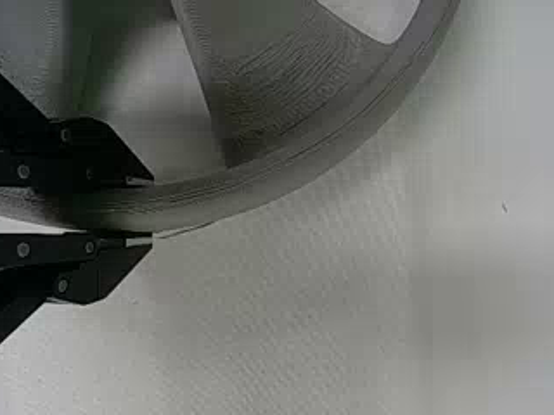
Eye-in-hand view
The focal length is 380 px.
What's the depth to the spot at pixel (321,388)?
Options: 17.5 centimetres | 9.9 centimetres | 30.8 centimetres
17.5 centimetres
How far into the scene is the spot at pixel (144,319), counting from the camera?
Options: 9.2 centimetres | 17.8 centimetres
17.8 centimetres
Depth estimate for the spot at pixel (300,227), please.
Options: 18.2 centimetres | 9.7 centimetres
18.2 centimetres
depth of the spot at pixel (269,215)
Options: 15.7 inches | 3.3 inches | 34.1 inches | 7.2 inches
7.2 inches
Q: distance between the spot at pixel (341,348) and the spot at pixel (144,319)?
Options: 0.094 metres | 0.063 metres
0.094 metres
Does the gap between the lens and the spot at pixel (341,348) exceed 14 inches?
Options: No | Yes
No
